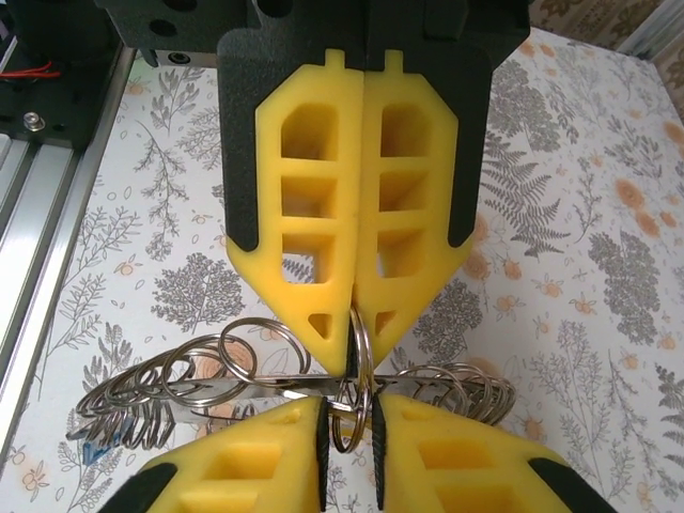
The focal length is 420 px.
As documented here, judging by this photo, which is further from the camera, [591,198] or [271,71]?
[591,198]

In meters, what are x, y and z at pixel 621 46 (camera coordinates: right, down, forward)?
(0.473, -0.359, 0.706)

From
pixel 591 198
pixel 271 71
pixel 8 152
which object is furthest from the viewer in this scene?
pixel 591 198

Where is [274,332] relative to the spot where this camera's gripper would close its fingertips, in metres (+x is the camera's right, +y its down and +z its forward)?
(-0.052, 0.020, 0.208)

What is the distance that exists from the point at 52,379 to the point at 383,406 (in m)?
0.257

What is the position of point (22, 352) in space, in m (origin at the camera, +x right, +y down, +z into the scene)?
(-0.199, 0.059, 0.254)

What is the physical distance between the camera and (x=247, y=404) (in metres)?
0.275

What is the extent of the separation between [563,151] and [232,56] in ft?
1.665

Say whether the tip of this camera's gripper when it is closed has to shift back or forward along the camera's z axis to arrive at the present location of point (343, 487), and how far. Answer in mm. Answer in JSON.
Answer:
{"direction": "forward", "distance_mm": 178}

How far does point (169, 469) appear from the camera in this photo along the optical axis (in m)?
0.061

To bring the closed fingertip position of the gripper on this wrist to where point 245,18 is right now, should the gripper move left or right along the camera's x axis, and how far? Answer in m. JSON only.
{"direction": "left", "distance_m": 0.022}

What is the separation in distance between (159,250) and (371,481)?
220mm

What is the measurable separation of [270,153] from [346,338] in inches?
1.59

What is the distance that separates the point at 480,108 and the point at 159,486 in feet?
0.279

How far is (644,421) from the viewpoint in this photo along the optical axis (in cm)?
35.7

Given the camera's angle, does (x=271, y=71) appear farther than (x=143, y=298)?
No

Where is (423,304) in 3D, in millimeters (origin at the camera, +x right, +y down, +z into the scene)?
(17, 10, 91)

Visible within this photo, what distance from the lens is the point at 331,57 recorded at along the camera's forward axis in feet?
0.248

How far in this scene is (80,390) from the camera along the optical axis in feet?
0.833

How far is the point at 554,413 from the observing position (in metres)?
0.337

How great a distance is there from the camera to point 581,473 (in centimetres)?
32.1

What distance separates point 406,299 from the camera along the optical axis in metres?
0.089

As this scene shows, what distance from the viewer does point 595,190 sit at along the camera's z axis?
47.3 cm

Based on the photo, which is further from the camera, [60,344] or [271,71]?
[60,344]

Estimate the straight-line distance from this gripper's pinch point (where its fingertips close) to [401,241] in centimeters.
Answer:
4.1

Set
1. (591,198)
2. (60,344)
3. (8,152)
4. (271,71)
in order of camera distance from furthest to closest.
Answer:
(591,198)
(8,152)
(60,344)
(271,71)

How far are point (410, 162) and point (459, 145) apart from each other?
0.035 ft
